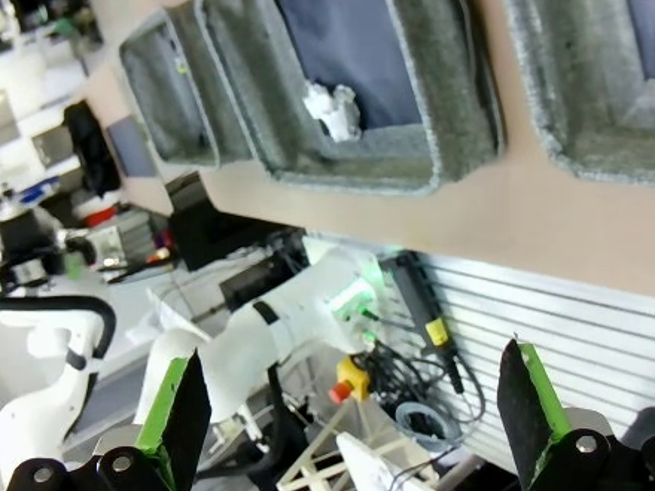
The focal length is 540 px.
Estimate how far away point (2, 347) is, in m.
4.866
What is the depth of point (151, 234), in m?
2.234
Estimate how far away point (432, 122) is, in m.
0.348
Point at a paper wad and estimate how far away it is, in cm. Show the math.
Pixel: (332, 109)
Edge pixels: (332, 91), (332, 139)
Apparent size = 139 − 91 = 48 px
True size ≈ 5.0 cm
Depth = focal length × true size / apparent size = 540 × 5.0 / 48 = 56.2 cm
